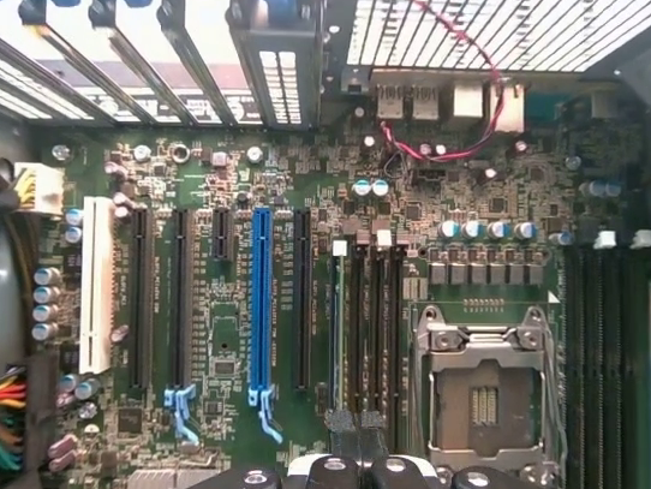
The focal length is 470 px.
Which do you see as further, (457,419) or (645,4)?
(457,419)

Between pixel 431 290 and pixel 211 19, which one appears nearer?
pixel 211 19

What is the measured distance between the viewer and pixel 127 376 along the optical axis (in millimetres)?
245

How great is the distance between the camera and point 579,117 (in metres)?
0.247

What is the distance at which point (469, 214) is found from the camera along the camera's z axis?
0.253 meters

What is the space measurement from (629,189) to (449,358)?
0.138m

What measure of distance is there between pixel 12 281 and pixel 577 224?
296 millimetres

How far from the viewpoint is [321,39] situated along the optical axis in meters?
0.150

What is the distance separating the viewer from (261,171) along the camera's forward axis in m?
0.251

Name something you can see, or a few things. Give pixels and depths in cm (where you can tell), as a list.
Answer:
- red wire [499,108]
- ram [334,322]
- CPU socket [483,400]: 24.8 cm

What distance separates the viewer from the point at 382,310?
0.247 m

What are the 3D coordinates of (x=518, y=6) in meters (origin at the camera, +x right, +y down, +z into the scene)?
(0.067, -0.083, 0.161)

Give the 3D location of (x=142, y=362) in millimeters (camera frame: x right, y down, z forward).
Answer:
(-91, 58, 236)

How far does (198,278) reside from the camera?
0.815ft

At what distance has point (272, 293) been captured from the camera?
0.813 feet

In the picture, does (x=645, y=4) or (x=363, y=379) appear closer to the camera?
(x=645, y=4)

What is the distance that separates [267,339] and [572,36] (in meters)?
0.190

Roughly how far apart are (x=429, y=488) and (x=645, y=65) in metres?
0.198
